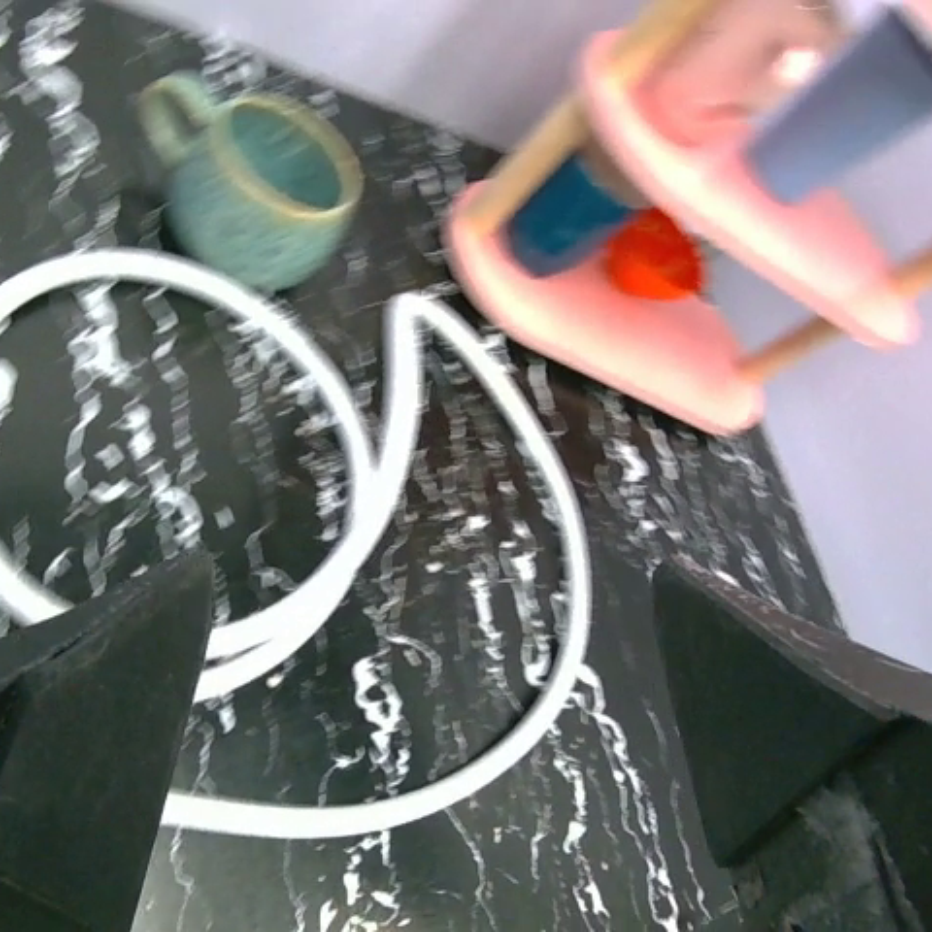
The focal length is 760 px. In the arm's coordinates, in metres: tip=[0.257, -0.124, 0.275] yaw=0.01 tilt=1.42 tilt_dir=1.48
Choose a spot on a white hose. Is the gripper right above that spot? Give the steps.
White hose: at (257, 641)
Where the gripper would land: (101, 760)
Error right in the image: about 0.050 m
Error up in the image: about 0.053 m
Image right, in the arm's axes = (cos(yaw), sin(yaw)) = (cos(0.01), sin(0.01)) = (1.000, 0.010)
Image up, in the arm's axes = (-sin(yaw), cos(yaw)) = (-0.010, 1.000)
Move = error right * image right + error up * image up = 0.050 * (1.000, 0.010) + 0.053 * (-0.010, 1.000) = (0.049, 0.053) m
Goal = tip + move = (0.257, -0.124) + (0.049, 0.053) = (0.306, -0.071) m
Length of the move = sqrt(0.049^2 + 0.053^2) = 0.072 m
Lined up (within 0.02 m)? 0.072 >= 0.02, so no
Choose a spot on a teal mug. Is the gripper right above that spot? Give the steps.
Teal mug: at (232, 193)
Where the gripper would land: (101, 760)
Error right in the image: about -0.011 m (as if seen from straight overhead; perspective puts the point's pixel right of the landing spot)
Error up in the image: about 0.300 m
Image right, in the arm's axes = (cos(yaw), sin(yaw)) = (cos(0.01), sin(0.01)) = (1.000, 0.010)
Image up, in the arm's axes = (-sin(yaw), cos(yaw)) = (-0.010, 1.000)
Move = error right * image right + error up * image up = -0.011 * (1.000, 0.010) + 0.300 * (-0.010, 1.000) = (-0.014, 0.300) m
Goal = tip + move = (0.257, -0.124) + (-0.014, 0.300) = (0.243, 0.176) m
Length of the move = sqrt((-0.014)^2 + 0.300^2) = 0.300 m
Lined up (within 0.02 m)? 0.300 >= 0.02, so no
